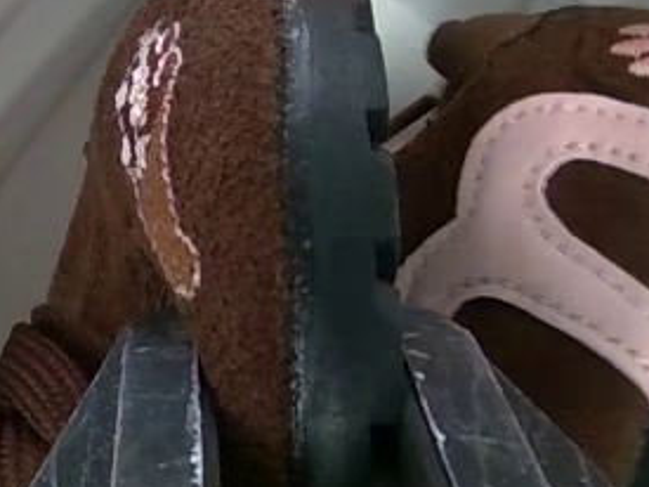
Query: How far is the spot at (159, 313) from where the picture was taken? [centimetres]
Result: Roughly 8.8 centimetres from the viewpoint.
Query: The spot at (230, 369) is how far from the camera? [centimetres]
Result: The camera is 7.7 centimetres from the spot at (230, 369).
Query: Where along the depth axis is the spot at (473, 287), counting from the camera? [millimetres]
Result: About 122 millimetres.
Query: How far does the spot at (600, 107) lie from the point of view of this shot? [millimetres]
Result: Roughly 128 millimetres.
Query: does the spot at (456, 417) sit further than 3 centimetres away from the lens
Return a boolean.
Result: True
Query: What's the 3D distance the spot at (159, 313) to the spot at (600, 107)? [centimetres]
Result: It's about 7.0 centimetres.
